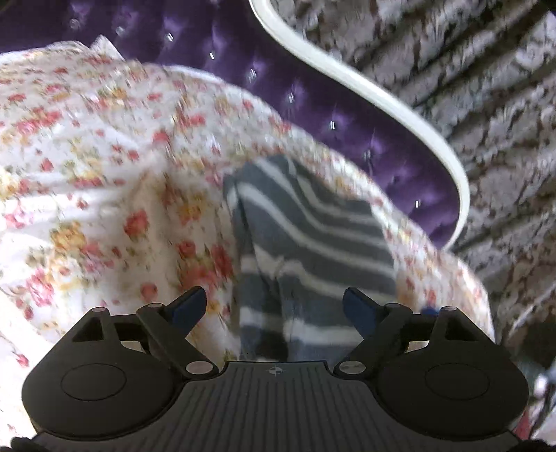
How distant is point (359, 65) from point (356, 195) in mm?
282

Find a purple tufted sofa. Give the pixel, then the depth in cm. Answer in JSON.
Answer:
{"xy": [348, 115], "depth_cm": 46.0}

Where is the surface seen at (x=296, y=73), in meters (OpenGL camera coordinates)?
(0.043, 0.306, -0.432)

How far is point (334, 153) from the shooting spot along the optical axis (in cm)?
49.1

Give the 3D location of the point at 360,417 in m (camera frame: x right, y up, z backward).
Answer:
(0.018, -0.040, -0.043)

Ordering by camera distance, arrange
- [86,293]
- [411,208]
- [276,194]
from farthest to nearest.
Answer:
[411,208]
[276,194]
[86,293]

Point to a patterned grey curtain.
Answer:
(487,87)

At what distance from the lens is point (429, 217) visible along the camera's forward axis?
565 mm

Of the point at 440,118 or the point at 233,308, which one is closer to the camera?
the point at 233,308

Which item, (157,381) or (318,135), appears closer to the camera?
(157,381)

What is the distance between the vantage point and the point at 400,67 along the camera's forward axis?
1.356ft

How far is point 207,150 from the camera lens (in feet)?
0.92

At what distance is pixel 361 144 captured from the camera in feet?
1.59

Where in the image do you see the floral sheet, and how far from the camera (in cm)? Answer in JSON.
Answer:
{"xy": [87, 174], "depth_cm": 17.3}

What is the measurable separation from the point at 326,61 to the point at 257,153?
282 mm

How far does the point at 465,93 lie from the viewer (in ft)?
1.15

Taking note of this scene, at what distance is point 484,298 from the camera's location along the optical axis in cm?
60.0

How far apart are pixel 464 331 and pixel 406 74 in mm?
555

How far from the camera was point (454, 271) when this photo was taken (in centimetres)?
57.9

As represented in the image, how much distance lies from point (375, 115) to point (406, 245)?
0.872ft
